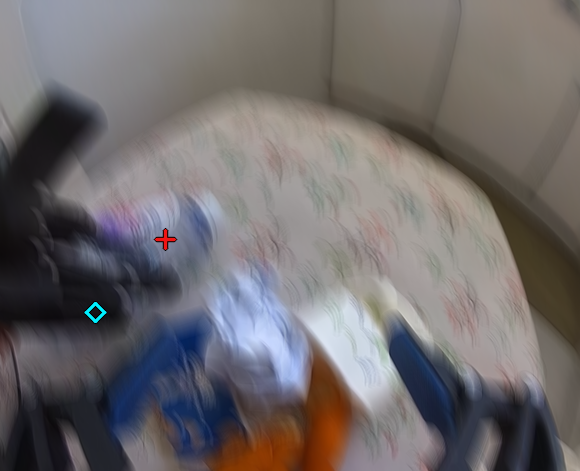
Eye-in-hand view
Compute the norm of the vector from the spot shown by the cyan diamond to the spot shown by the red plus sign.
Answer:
0.082 m
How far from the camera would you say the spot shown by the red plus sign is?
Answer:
0.175 m
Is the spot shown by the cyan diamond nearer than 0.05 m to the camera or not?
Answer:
no
